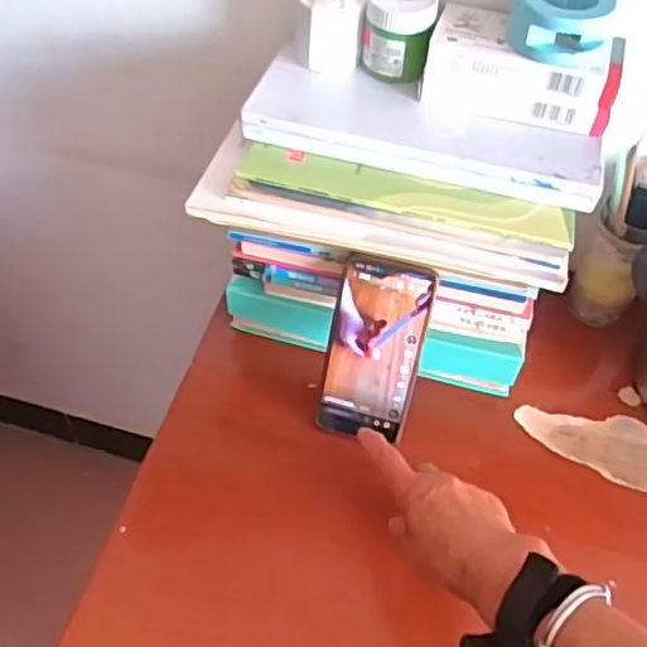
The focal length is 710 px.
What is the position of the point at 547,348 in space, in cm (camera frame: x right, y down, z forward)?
(26.0, 2.9, 82.5)

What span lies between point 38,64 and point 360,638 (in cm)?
66.0

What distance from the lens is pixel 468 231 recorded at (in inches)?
20.60

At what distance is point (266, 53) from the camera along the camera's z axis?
64.7cm

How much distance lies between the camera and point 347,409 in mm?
621

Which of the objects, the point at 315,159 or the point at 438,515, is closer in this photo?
the point at 438,515

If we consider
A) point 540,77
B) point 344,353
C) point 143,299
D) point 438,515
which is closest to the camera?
point 438,515

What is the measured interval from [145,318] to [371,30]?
0.593m

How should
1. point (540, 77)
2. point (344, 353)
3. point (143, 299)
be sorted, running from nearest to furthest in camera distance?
1. point (540, 77)
2. point (344, 353)
3. point (143, 299)

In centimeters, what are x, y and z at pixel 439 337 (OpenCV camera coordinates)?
(10.5, 1.2, 64.4)

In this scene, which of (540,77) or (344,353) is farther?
(344,353)

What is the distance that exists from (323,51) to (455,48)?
112mm

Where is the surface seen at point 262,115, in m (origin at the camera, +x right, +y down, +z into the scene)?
(-0.047, -0.163, 0.553)

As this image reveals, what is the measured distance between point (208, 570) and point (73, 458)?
97.1cm

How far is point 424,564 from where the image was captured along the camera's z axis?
48.1 centimetres

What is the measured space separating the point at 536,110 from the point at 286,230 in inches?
8.61

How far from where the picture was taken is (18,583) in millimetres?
1223

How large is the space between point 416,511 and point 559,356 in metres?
0.399

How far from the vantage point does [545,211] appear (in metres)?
0.535

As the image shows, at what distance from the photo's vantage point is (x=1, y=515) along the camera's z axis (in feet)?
4.231

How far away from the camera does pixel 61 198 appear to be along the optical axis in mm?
925

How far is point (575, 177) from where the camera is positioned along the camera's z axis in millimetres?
526
